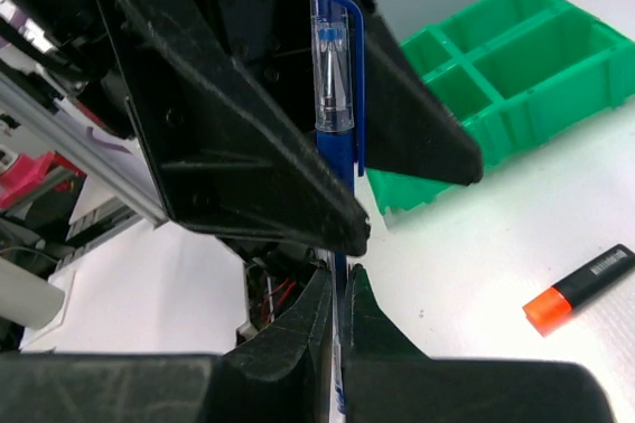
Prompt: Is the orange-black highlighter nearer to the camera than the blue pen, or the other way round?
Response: the blue pen

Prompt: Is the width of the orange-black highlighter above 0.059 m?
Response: no

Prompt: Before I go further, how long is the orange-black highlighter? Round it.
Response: approximately 0.11 m

